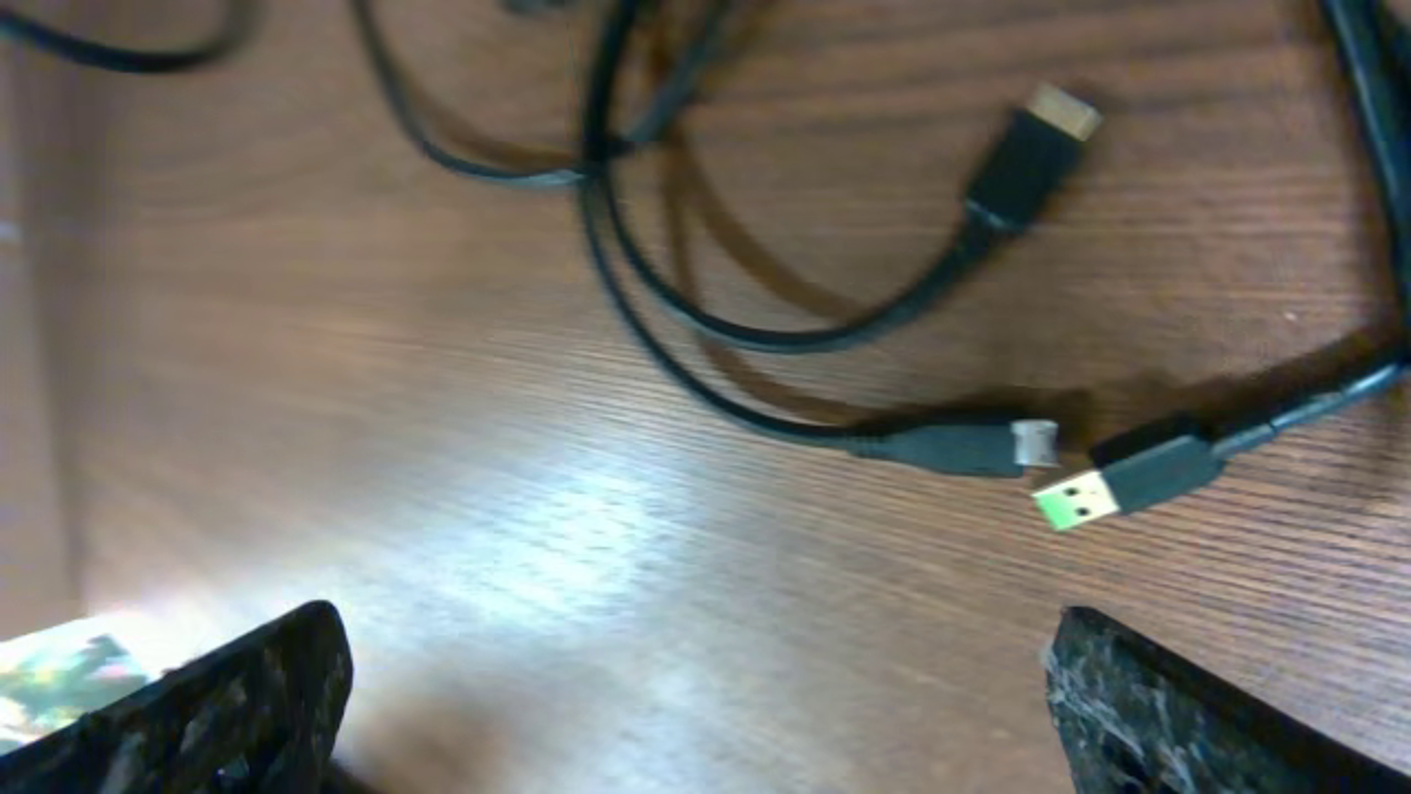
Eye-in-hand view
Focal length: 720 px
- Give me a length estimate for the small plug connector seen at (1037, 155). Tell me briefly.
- That's around 2.9 cm.
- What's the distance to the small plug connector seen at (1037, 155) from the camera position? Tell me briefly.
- 14.3 cm or so.
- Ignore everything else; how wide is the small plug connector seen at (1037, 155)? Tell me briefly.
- The small plug connector seen at (1037, 155): about 1.5 cm.
